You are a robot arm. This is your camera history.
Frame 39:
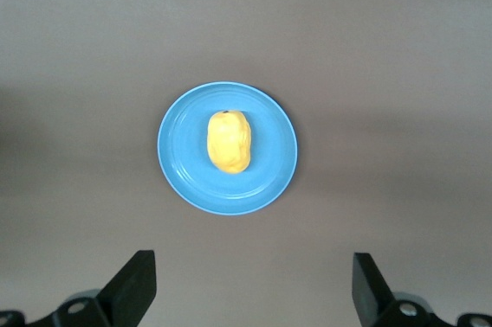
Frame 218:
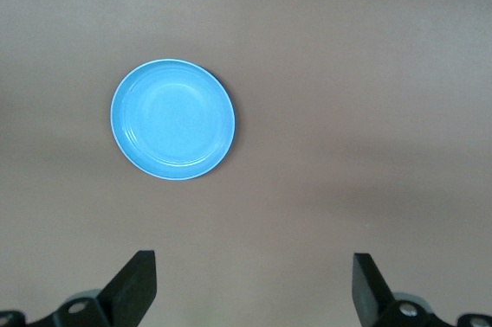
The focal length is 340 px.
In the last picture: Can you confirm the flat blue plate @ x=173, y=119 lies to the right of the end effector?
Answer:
no
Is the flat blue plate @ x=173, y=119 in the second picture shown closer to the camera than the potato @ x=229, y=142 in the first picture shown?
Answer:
no
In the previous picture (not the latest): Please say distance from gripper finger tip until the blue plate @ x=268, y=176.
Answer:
331mm
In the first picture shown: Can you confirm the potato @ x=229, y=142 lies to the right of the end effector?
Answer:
no
